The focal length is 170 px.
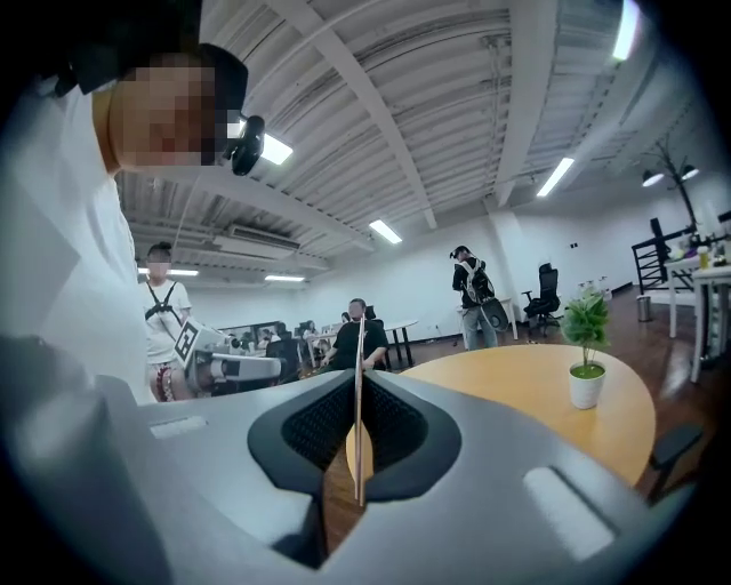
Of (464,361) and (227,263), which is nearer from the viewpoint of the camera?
(464,361)

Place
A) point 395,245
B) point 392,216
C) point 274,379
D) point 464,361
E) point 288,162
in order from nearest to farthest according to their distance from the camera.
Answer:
point 274,379
point 464,361
point 288,162
point 392,216
point 395,245

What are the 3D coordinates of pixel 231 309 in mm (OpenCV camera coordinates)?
(-3916, 605, 4300)

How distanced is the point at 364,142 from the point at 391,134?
17.45 inches

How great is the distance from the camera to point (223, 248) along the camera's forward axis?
100.11 inches

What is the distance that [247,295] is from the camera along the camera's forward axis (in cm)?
476.8

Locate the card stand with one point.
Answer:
(358, 377)

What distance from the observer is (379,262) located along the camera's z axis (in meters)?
4.762

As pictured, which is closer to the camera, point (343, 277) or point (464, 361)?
point (464, 361)

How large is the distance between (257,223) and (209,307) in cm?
305.9

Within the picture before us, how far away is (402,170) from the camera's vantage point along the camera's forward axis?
2.327m

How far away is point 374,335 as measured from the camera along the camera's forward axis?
1.751 m

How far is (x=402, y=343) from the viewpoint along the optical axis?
4169mm

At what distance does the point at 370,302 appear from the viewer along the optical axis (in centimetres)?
483.5

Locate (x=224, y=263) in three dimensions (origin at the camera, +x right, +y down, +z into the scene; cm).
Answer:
(-375.5, -66.9, 384.2)

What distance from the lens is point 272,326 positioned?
5.103 m

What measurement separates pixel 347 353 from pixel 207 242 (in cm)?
320.3

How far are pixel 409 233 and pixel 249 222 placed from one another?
12.042 feet
